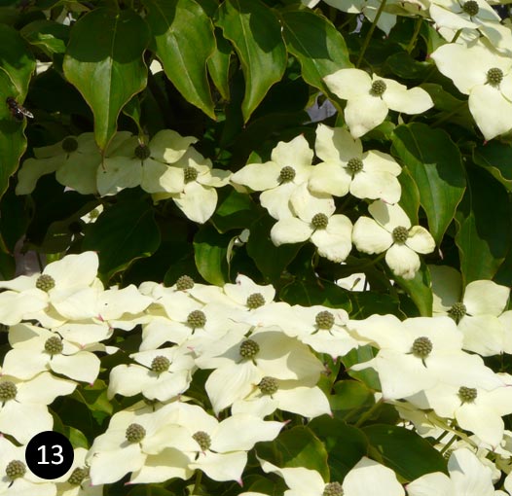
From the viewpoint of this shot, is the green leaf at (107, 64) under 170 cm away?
Yes
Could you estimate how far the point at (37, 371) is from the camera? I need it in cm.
106.3 cm
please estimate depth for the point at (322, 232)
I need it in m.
1.149 m
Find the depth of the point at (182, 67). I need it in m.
1.128 m
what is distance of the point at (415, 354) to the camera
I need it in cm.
103.9 cm
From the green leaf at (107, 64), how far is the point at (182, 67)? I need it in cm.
5.2 cm
